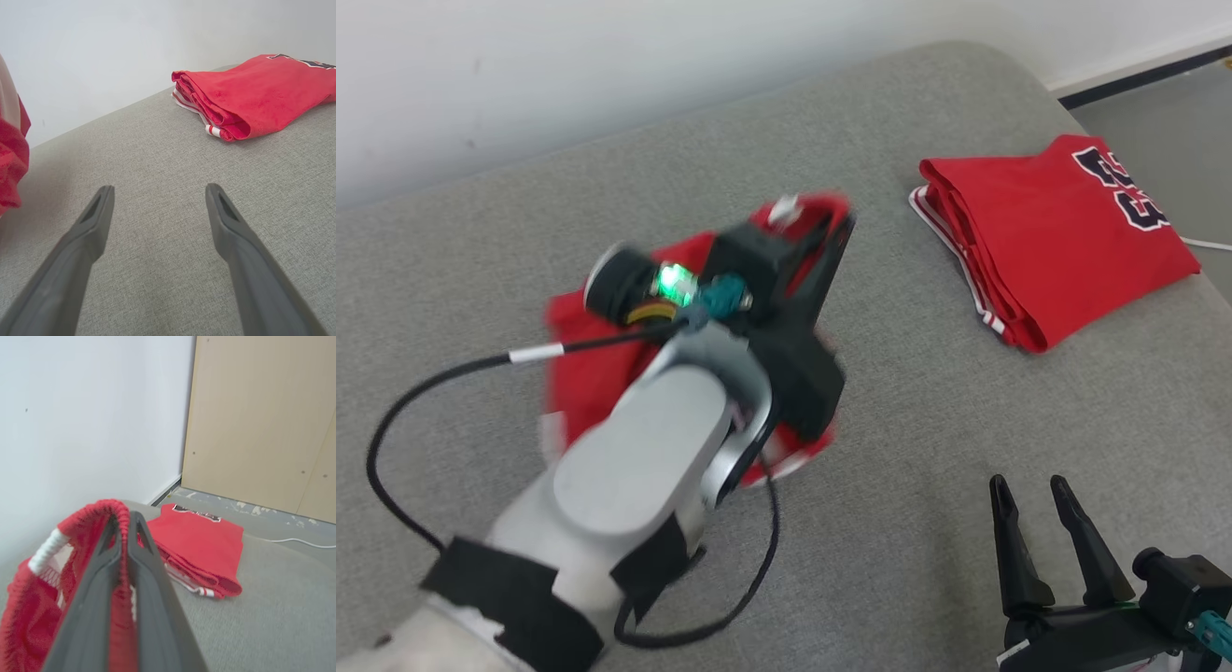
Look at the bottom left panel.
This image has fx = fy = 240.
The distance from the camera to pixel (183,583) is 31.2 cm.
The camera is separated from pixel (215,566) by 32.1 cm.
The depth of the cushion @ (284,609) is 32.0 cm.
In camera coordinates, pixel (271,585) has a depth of 35.0 cm.
